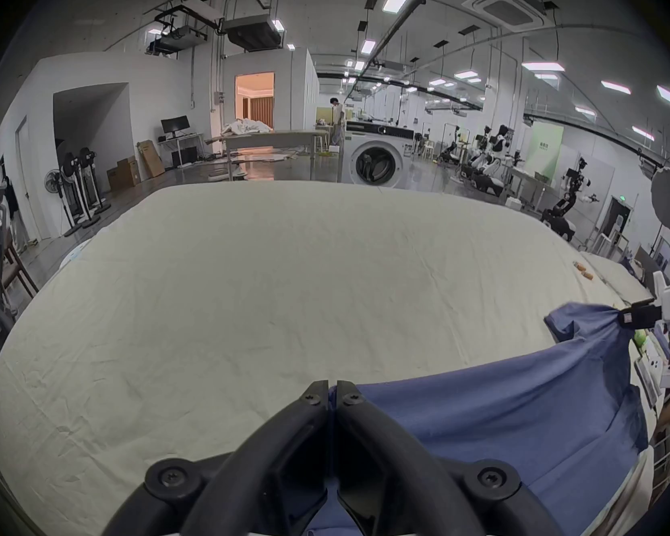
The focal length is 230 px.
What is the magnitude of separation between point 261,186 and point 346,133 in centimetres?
121.5

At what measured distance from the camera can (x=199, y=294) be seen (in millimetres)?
318

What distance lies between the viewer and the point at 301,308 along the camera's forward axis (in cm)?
31.7

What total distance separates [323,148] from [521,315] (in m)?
6.38

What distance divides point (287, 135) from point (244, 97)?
5.93m

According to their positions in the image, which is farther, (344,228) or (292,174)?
(292,174)

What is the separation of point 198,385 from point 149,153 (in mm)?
5673

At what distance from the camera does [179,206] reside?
0.62m

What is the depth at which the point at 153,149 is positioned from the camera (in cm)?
352.3

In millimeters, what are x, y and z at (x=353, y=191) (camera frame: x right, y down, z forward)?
(66, -276, 794)

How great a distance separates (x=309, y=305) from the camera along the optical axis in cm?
32.3

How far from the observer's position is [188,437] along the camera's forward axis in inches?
5.95

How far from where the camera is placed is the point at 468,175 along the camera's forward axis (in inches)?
182.12

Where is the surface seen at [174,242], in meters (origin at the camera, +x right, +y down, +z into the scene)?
(-0.368, -0.065, 0.440)

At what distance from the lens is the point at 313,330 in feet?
0.94

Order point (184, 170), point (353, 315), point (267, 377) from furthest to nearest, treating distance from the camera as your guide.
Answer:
point (184, 170) > point (353, 315) > point (267, 377)

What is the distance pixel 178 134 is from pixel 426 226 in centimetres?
618.4

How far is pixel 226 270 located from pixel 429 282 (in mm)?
364

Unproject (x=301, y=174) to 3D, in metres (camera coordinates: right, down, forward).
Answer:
(-0.537, -1.543, 3.530)

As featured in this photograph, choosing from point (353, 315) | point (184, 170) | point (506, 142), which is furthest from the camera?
point (184, 170)

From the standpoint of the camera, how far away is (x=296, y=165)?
4.28m

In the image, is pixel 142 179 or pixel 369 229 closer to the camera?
pixel 369 229

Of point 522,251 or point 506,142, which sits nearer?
point 522,251
